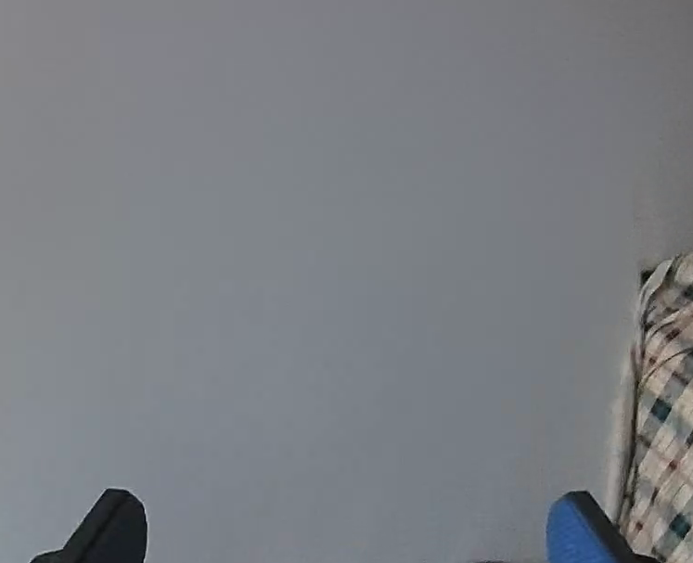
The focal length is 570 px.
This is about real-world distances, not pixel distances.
Q1. what is distance between pixel (307, 11) and pixel (616, 457)
Roughly is fine.
A1. The direct distance between pixel (307, 11) and pixel (616, 457) works out to 57 cm.

Q2. Now determine: pixel (307, 11) or pixel (616, 457), which is farther from the camera?
A2. Seen from the camera, of pixel (307, 11) and pixel (616, 457) the further one is pixel (616, 457).

Q3. Does pixel (516, 83) appear deeper in the image than pixel (32, 259)?
A3. Yep

Q4. I'd like to know which is nearer the camera: pixel (54, 172) or pixel (495, 505).
A4. Looking at pixel (54, 172) and pixel (495, 505), the camera sits closer to pixel (54, 172).

Q5. distance from camera to pixel (402, 248)? Roughly is fine.
A5. The range from the camera to pixel (402, 248) is 50 cm.

Q6. What's the as-the-crow-flies distance from pixel (516, 83) to pixel (495, 505)? Roughly is fine.
A6. The distance of pixel (516, 83) from pixel (495, 505) is about 45 cm.

